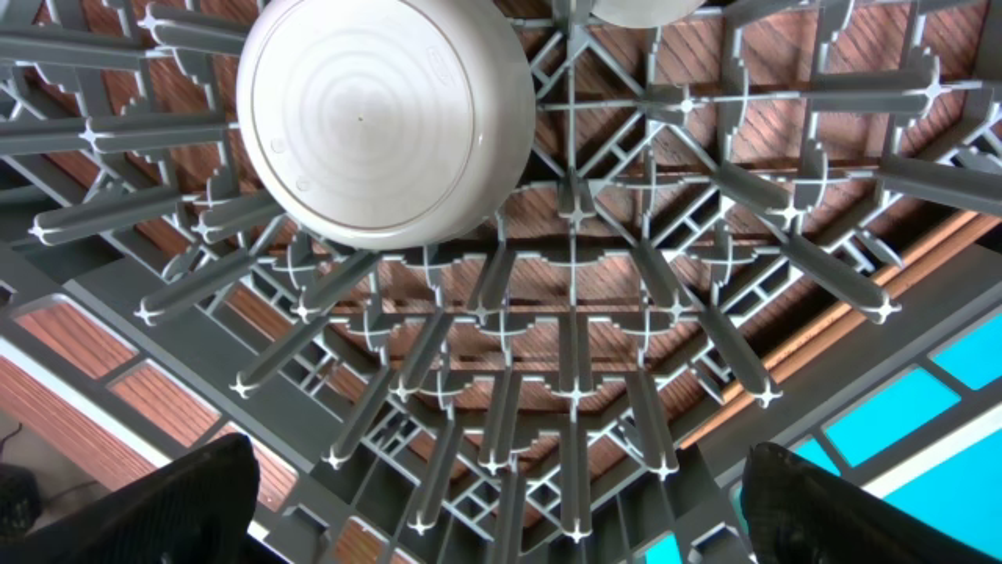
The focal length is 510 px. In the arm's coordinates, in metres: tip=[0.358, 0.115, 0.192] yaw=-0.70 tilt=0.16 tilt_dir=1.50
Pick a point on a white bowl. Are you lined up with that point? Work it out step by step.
White bowl: pixel (387, 96)
Spot straight below the gripper: (535, 233)
Error right in the picture ~ -0.050 m
Error up in the picture ~ 0.067 m
Picture right, in the arm's axes = (cos(yaw), sin(yaw)) = (cos(-0.70), sin(-0.70)) = (0.765, -0.644)
Picture up, in the arm's axes = (-sin(yaw), cos(yaw)) = (0.644, 0.765)
Move = error right * picture right + error up * picture up = -0.050 * (0.765, -0.644) + 0.067 * (0.644, 0.765) = (0.005, 0.083) m
New position = tip + move = (0.358, 0.115) + (0.005, 0.083) = (0.363, 0.198) m
Length of the move = sqrt(0.005**2 + 0.083**2) = 0.083 m
Lined up (within 0.02 m)? 0.083 >= 0.02, so no
